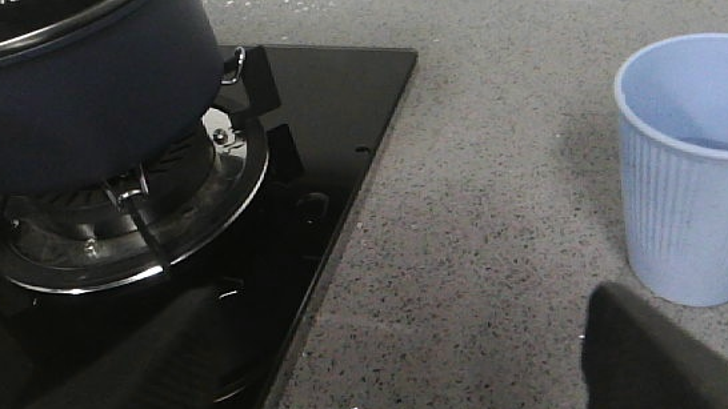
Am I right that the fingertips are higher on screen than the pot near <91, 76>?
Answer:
no
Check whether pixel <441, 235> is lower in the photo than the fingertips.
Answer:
no
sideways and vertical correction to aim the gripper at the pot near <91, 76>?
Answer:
left 14.2 cm; up 0.0 cm
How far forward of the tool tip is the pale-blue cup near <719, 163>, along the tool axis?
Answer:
around 11.4 cm
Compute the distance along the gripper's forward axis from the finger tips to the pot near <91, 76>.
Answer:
around 19.3 cm
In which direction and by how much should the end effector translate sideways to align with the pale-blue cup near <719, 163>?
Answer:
right 10.9 cm
